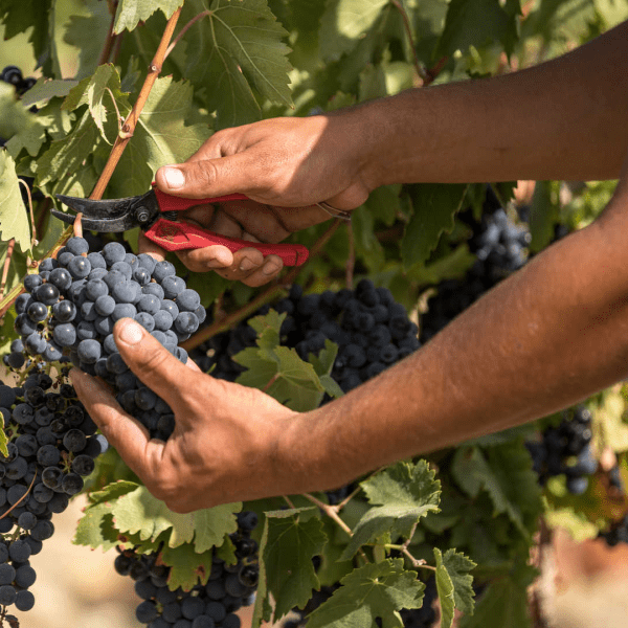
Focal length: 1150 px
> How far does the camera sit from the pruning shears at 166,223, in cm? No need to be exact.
84 centimeters
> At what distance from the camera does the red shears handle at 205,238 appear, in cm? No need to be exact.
87 centimeters
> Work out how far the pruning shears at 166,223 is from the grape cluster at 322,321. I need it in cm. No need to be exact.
20 centimeters
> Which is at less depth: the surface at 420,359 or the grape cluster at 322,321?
the surface at 420,359
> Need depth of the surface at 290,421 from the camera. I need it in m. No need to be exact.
0.75 meters
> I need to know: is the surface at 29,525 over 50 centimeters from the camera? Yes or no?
yes
